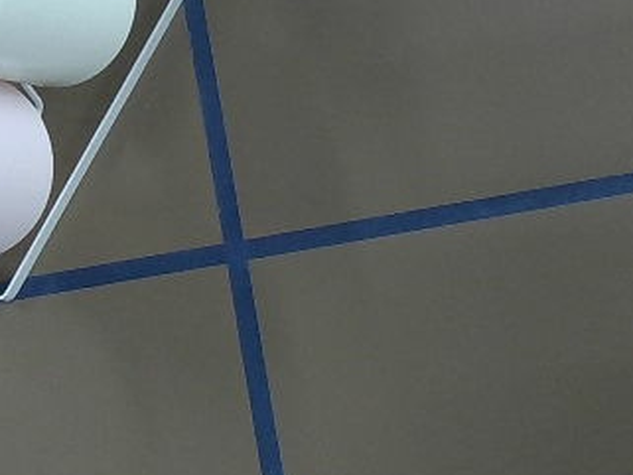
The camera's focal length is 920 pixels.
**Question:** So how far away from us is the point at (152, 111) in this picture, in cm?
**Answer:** 44.6 centimetres

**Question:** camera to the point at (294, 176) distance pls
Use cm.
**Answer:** 44.5 centimetres

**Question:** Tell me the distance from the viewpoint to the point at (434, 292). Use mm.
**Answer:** 440 millimetres

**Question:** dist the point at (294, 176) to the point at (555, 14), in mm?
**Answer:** 152 millimetres

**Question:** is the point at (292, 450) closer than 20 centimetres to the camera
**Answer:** no

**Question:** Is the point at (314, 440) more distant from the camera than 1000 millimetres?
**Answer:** no

